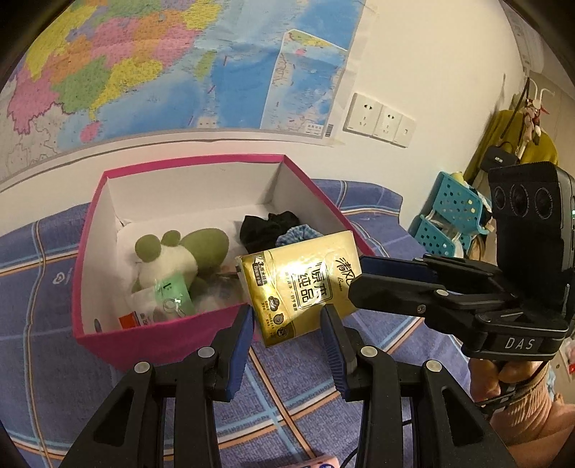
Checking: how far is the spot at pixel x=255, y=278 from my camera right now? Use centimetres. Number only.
11.4
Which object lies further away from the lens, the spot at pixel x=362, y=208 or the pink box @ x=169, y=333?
spot at pixel x=362, y=208
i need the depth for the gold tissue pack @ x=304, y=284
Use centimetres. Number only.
12.3
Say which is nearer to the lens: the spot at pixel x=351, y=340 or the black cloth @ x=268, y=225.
spot at pixel x=351, y=340
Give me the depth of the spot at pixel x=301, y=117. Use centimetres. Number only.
33.9
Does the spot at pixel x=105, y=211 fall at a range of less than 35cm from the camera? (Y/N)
Y
